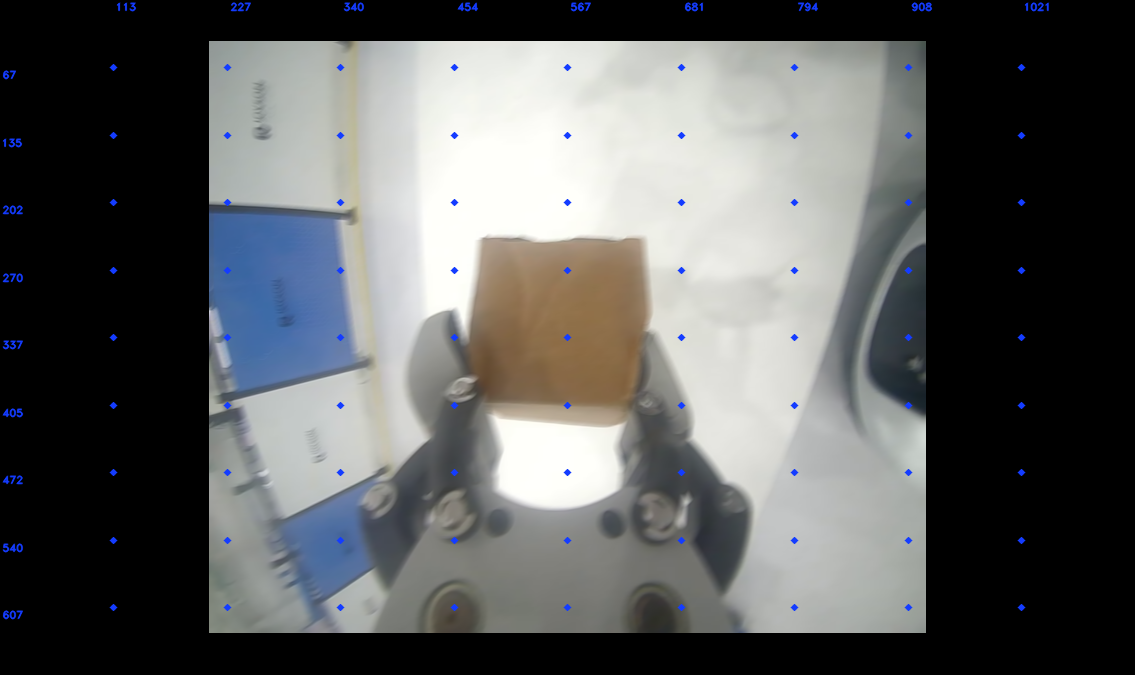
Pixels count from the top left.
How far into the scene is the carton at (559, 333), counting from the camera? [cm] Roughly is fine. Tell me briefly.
Roughly 12 cm.
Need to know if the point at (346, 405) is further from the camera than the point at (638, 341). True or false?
True.
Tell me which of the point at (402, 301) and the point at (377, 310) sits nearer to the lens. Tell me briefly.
Pretty sure it's the point at (402, 301).
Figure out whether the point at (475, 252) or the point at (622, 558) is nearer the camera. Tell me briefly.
The point at (622, 558), by the look of it.
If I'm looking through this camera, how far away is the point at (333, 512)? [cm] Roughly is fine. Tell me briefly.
It's 305 cm away.
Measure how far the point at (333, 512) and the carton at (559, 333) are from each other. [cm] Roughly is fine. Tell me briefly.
They're about 455 cm apart.
